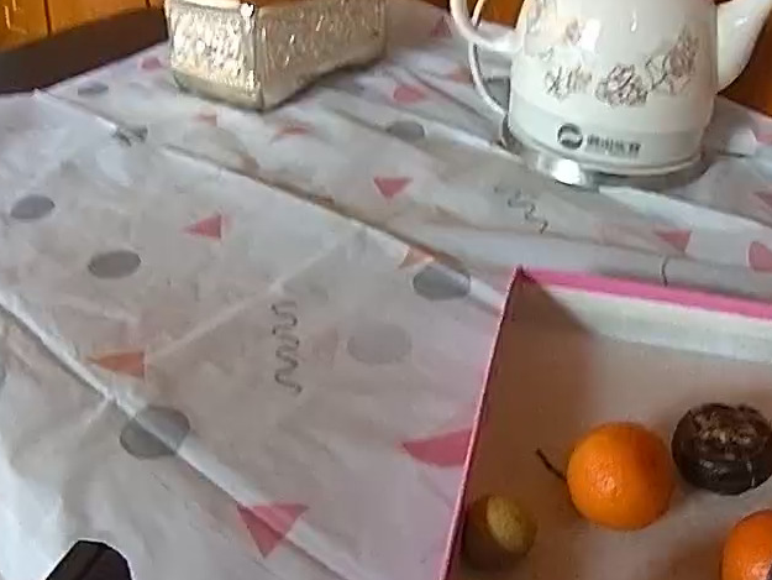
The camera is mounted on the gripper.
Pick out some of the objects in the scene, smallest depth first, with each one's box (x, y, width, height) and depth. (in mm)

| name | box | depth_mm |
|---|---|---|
| small brown-green fruit | [462, 495, 75, 75] | 244 |
| orange tangerine | [566, 422, 108, 109] | 254 |

